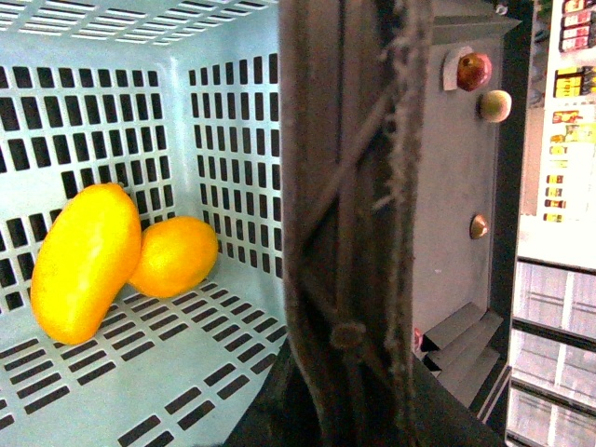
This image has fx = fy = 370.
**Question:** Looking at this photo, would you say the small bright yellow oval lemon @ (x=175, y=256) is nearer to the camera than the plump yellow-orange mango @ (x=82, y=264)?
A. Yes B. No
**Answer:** B. No

